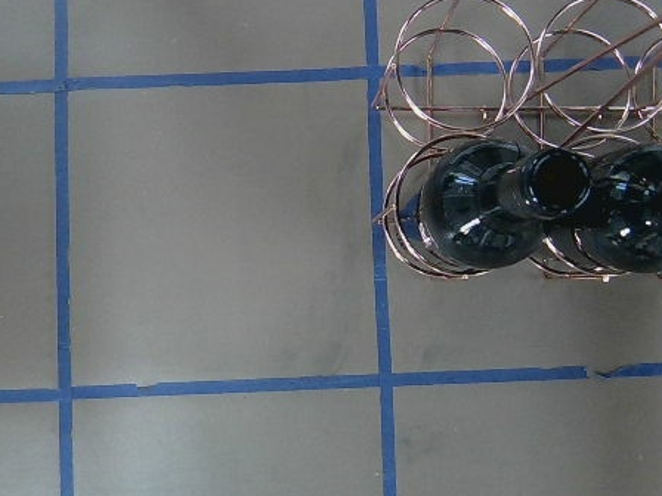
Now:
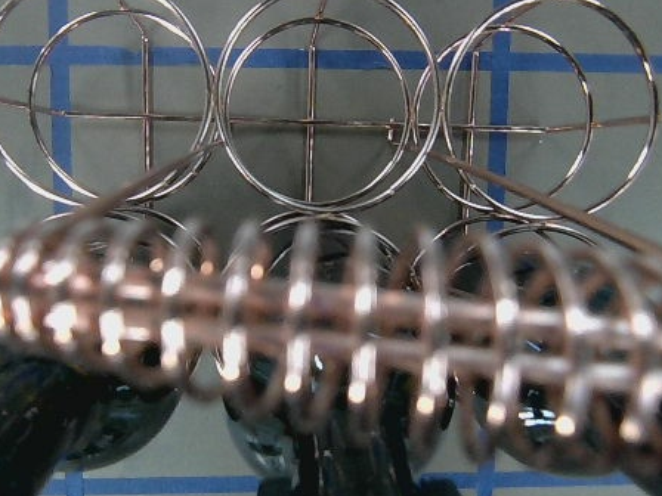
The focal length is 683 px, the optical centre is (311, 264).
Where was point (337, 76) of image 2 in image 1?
[560, 76]
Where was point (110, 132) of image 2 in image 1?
[407, 121]
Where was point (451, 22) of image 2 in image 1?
[636, 37]
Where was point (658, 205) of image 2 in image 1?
out of view
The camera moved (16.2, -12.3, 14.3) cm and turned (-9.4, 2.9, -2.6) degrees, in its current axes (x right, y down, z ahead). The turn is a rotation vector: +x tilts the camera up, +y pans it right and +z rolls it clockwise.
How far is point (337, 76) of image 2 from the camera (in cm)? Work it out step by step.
Match in image 1: (560, 76)
Lens distortion: small
Corrected for the turn = (560, 76) rotated by (9.4, -2.9, 2.6) degrees = (546, -35)
Disparity in x = 546 - 337 = 209 px
Pixels from centre = 546 - 311 = 235 px
Depth = (focal length * move right - pixels from centre * move ahead) / disparity = (683 * 16.2 - 235 * 14.3) / 209 = (11064.6 - 3360.5) / 209 = 7704.1 / 209 = 36.9 cm
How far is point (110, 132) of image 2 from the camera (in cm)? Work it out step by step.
Match in image 1: (407, 121)
Lens distortion: small
Corrected for the turn = (407, 121) rotated by (9.4, -2.9, 2.6) degrees = (385, 4)
Disparity in x = 385 - 110 = 275 px
Pixels from centre = 385 - 311 = 74 px
Depth = (focal length * move right - pixels from centre * move ahead) / disparity = (683 * 16.2 - 74 * 14.3) / 275 = (11064.6 - 1058.2) / 275 = 10006.4 / 275 = 36.4 cm
